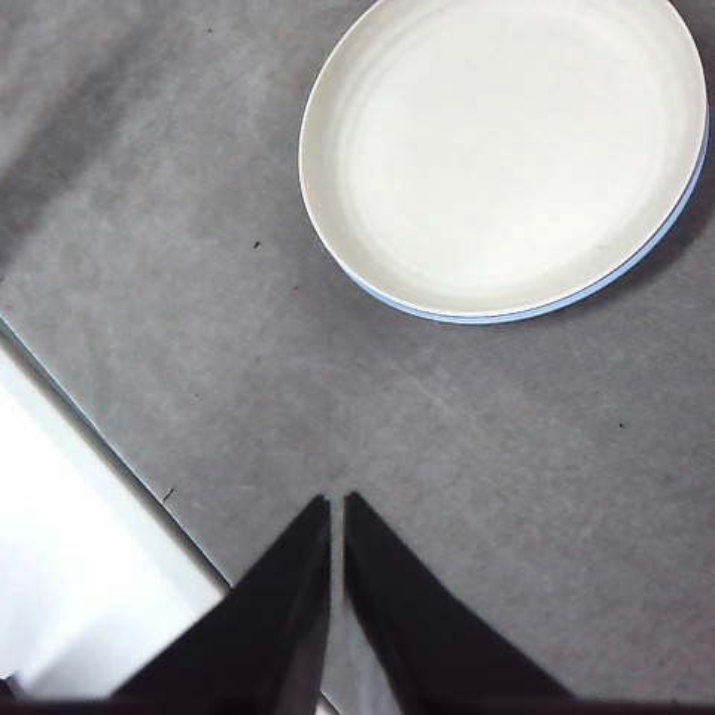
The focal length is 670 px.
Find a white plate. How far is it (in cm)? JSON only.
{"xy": [502, 152], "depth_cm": 36.2}
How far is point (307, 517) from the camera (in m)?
0.111
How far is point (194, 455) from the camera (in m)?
0.384
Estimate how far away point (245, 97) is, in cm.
44.7
